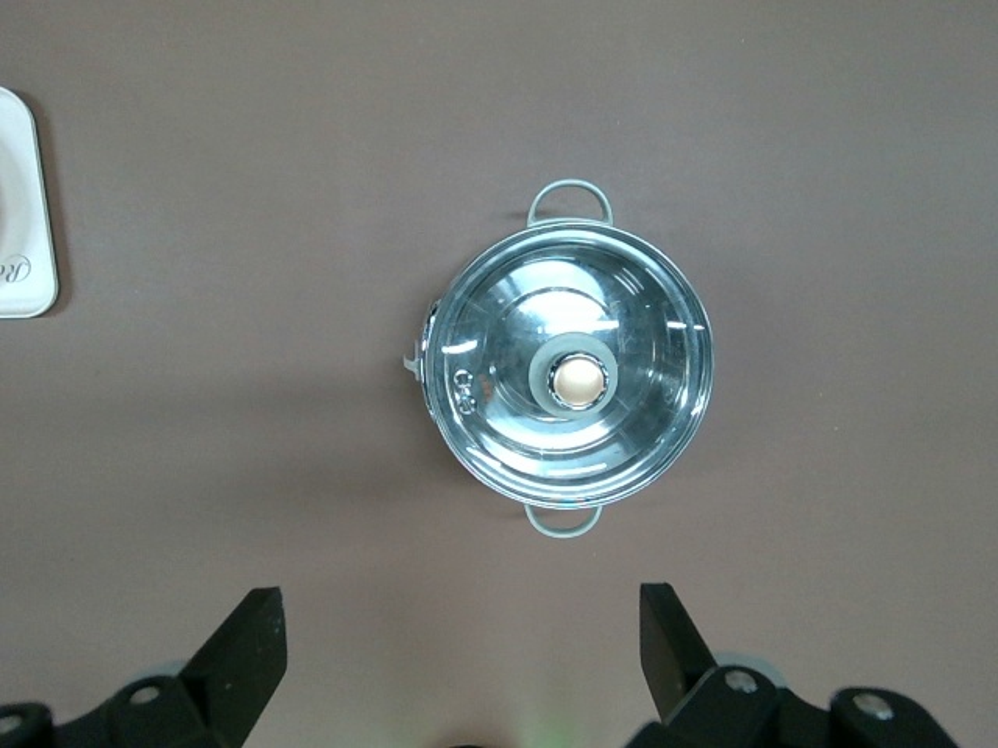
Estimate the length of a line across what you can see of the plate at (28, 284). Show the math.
True size ≈ 20.0 cm
Edges: (28, 109), (28, 317)
Size in pixels = 317 − 109 = 208 px
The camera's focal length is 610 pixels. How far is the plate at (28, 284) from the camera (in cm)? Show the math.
Distance from the camera = focal length × true size / size in pixels = 610 × 20.0 / 208 = 58.7 cm
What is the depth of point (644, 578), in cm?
67.2
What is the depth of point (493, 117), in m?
0.59
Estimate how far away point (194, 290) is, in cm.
61.2
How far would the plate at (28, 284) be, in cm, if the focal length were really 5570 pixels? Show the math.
Distance from the camera = focal length × true size / size in pixels = 5570 × 20.0 / 208 = 535.6 cm
